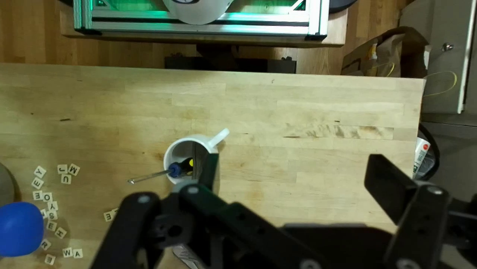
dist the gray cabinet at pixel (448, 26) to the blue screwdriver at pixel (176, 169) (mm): 1074
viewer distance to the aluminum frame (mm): 520
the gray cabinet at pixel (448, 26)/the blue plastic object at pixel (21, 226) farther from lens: gray cabinet
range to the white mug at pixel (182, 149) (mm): 477
